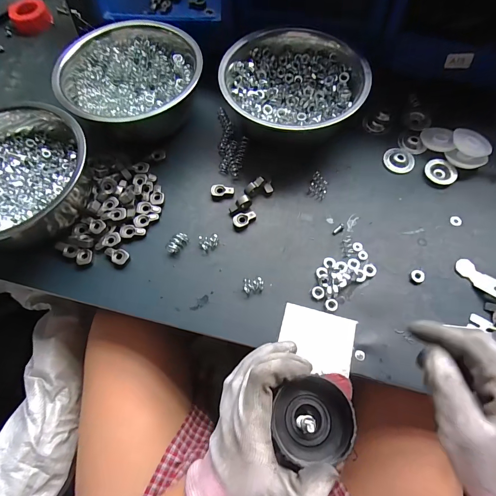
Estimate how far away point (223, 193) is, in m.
0.395
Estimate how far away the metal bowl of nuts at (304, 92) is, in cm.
41.1
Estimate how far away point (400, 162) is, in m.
0.411
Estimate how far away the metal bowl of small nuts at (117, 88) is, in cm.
42.2
